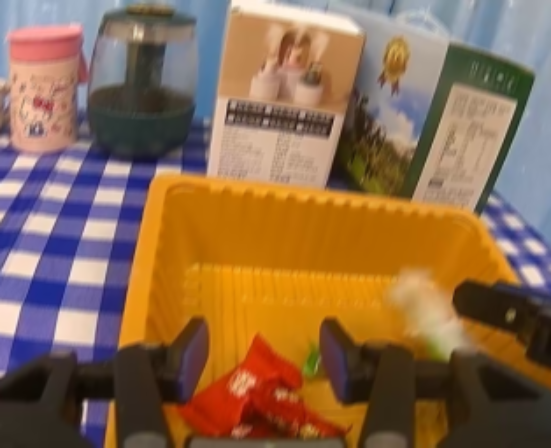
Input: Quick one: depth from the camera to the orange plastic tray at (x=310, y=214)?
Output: Roughly 0.305 metres.
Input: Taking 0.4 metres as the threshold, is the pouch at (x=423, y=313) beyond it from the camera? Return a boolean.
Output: False
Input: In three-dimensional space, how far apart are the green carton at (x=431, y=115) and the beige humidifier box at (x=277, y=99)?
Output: ~0.150 metres
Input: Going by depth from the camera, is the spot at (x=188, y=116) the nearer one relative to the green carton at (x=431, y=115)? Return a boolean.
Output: False
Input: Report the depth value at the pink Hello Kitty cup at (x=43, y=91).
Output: Looks like 0.382 metres.
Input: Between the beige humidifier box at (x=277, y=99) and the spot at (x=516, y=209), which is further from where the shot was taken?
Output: The spot at (x=516, y=209) is farther.
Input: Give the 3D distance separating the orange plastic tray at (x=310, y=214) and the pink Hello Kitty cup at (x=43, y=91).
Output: About 0.321 metres.
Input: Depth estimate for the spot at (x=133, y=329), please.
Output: Approximately 0.182 metres.
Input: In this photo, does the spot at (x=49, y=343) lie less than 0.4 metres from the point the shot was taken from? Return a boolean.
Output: True
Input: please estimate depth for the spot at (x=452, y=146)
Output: Estimated at 0.364 metres.
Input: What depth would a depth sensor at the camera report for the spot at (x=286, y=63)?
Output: Approximately 0.374 metres.
